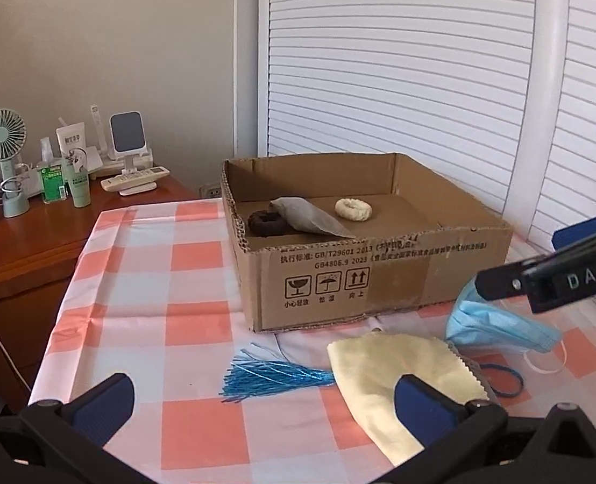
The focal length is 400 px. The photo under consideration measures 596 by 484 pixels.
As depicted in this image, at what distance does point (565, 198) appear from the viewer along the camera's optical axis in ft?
1.510

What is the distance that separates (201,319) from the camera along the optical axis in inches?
12.79

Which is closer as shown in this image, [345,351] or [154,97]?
[345,351]

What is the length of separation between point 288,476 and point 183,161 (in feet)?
3.152

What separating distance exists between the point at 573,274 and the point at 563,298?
0.039ft

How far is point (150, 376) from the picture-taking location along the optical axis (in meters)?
0.264

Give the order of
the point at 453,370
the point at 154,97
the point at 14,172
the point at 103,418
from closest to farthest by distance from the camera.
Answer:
the point at 103,418 < the point at 453,370 < the point at 14,172 < the point at 154,97

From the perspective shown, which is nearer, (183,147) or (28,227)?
(28,227)

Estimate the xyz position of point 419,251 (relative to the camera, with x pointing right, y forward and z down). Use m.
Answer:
(0.097, 0.312, 0.006)

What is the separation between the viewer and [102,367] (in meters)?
0.264

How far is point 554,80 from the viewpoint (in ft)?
1.388

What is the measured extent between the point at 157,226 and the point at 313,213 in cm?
20.2

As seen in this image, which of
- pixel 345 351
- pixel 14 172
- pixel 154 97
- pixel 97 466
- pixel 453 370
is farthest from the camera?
pixel 154 97

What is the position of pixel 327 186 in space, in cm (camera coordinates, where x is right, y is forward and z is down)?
(3.9, 53.3, -7.4)

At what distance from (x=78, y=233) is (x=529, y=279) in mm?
607

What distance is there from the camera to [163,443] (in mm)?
216

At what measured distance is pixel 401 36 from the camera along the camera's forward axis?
2.122 ft

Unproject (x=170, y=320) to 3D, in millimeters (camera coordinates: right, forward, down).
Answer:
(-106, 320, 65)

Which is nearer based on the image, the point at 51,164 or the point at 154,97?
the point at 51,164

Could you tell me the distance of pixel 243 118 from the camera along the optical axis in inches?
42.35

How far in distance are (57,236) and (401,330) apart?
52.7 centimetres

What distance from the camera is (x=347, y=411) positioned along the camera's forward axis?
0.249m

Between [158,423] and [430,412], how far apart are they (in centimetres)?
19.2
